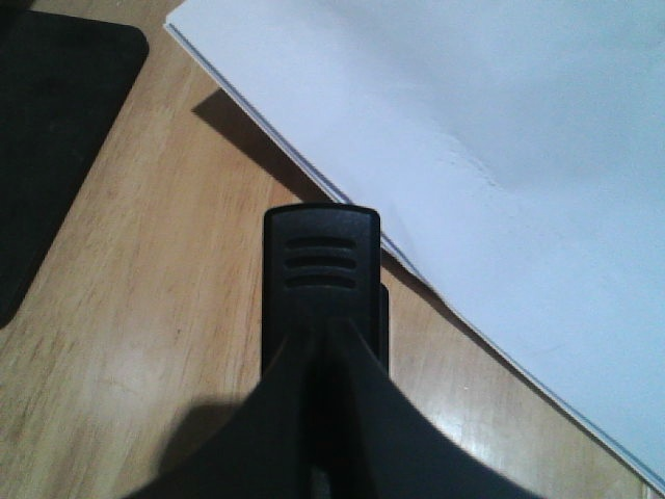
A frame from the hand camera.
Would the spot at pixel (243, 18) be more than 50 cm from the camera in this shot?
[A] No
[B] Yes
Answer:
A
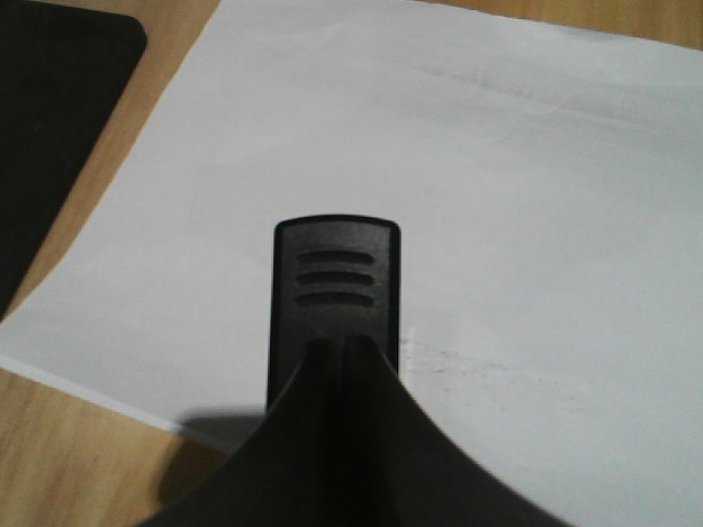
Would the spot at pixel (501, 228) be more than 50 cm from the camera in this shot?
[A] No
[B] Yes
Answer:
A
